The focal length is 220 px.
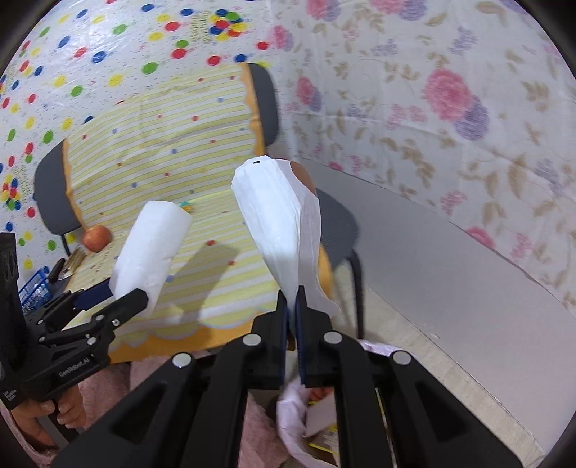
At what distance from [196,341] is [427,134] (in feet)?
1.824

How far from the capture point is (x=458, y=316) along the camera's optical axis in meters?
0.443

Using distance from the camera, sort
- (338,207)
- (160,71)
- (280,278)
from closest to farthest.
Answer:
(280,278), (338,207), (160,71)

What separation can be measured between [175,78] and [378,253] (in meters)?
0.891

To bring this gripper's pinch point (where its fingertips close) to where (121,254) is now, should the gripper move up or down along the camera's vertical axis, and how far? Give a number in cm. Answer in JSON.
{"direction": "up", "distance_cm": 2.5}

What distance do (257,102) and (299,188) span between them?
47.2cm

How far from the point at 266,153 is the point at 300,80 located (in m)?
0.347

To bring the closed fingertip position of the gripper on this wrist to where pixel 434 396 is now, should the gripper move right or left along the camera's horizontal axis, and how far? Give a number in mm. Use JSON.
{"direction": "right", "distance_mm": 46}

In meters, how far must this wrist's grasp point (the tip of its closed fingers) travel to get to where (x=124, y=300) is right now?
0.124

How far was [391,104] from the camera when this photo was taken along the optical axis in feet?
1.311

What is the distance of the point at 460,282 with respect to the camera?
41.7 centimetres

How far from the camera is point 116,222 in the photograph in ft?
1.569

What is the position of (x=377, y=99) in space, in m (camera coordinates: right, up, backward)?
(0.219, 0.349, -0.425)

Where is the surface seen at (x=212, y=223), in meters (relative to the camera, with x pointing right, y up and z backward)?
(-0.148, 0.038, -0.422)

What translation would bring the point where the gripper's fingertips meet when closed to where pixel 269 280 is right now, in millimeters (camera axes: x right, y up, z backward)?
(-24, -11, -149)

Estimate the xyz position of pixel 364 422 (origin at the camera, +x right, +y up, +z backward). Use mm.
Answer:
(20, -47, -41)

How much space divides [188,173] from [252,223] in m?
0.464

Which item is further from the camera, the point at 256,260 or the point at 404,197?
the point at 404,197

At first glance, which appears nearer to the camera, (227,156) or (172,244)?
(172,244)

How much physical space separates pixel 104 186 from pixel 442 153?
0.803m

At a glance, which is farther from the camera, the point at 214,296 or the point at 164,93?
the point at 164,93

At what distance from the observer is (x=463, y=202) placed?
0.350 meters

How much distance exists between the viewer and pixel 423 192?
438mm

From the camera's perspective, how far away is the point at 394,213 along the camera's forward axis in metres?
0.552

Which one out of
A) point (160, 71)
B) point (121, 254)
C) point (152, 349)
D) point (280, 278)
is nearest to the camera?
point (280, 278)

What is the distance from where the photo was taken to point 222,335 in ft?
0.847

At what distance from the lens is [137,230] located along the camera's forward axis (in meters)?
0.173
